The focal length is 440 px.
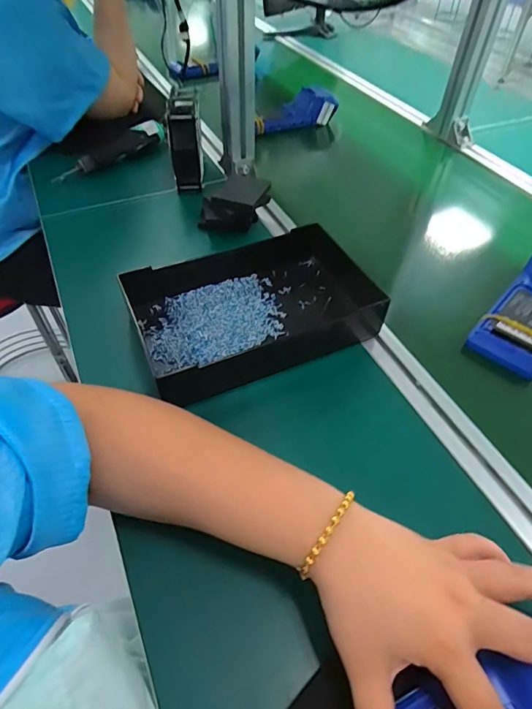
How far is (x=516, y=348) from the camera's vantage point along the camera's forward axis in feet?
1.57

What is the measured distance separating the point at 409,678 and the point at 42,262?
85.7cm

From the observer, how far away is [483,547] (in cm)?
30.2

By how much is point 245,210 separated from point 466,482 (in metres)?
0.42

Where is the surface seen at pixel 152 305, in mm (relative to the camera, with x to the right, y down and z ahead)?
(-134, -58, 518)

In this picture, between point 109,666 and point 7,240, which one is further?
point 7,240

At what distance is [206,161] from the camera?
76.5cm

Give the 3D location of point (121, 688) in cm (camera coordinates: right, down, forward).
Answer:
(-8.1, 18.8, 24.7)

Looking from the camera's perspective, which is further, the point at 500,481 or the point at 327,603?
the point at 500,481

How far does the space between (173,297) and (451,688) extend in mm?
436

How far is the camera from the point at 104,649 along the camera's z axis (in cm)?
25.8

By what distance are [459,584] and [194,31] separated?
8.603ft

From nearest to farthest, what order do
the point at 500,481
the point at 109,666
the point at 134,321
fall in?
the point at 109,666 < the point at 500,481 < the point at 134,321

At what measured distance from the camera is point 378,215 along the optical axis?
1.04 metres

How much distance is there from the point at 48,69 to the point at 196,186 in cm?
25.7

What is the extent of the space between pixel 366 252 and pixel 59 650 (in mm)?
1008

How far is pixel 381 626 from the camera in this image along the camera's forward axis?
25.7 centimetres

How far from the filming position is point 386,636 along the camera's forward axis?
10.07 inches

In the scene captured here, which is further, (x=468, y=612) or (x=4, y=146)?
(x=4, y=146)

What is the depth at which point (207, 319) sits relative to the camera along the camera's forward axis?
0.50 metres

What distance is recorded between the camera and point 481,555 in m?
0.30

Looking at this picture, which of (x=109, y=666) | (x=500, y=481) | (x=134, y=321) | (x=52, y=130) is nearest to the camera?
(x=109, y=666)

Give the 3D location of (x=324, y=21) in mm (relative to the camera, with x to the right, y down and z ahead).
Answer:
(174, -994, 1314)
